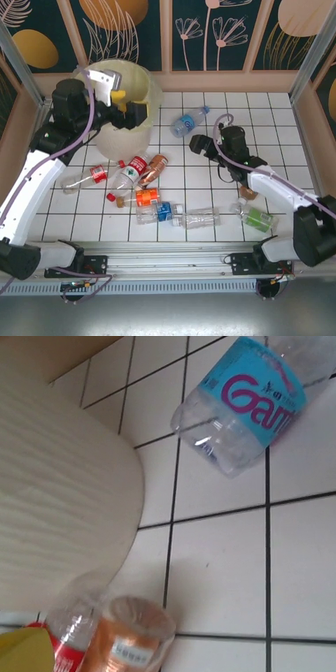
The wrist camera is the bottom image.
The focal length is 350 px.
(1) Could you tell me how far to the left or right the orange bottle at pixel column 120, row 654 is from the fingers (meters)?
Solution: left 0.065 meters
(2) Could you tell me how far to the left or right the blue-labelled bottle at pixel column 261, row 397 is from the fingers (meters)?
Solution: right 0.030 meters
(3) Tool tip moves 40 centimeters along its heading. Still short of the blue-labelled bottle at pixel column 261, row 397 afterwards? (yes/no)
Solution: no
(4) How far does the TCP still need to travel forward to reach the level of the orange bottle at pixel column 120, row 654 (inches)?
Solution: 4.0 inches
